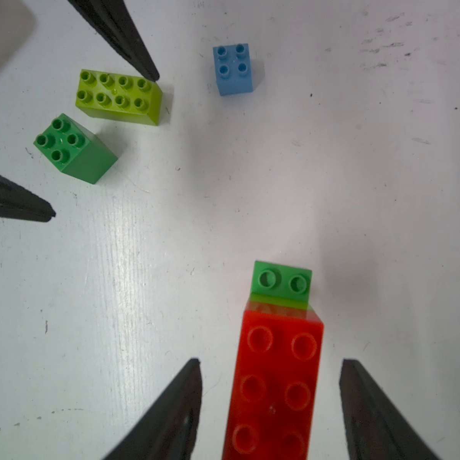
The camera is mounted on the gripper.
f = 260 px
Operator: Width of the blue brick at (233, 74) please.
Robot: Side to side, the width of the blue brick at (233, 74) is about 3.1 cm.
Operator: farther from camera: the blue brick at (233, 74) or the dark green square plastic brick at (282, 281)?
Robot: Depth comparison of the blue brick at (233, 74) and the dark green square plastic brick at (282, 281): the farther is the blue brick.
